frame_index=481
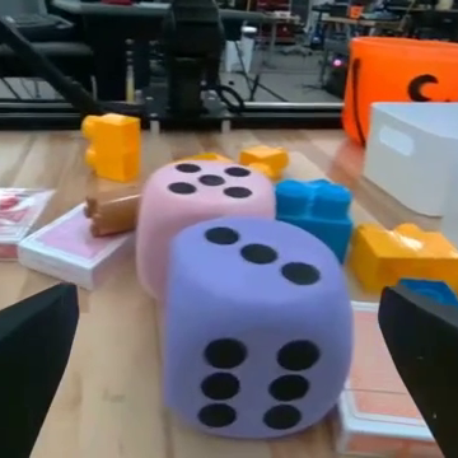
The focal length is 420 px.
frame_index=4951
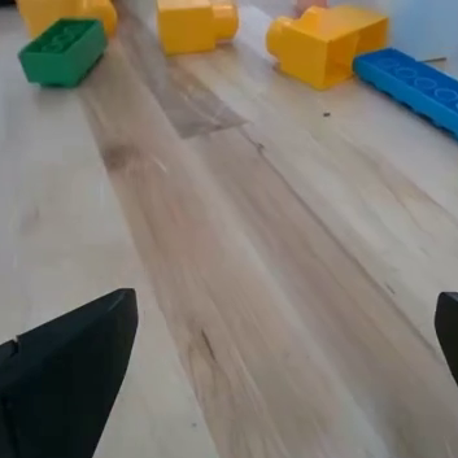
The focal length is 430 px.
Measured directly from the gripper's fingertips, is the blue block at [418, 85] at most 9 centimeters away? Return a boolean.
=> false
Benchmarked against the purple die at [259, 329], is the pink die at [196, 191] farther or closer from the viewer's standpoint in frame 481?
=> farther
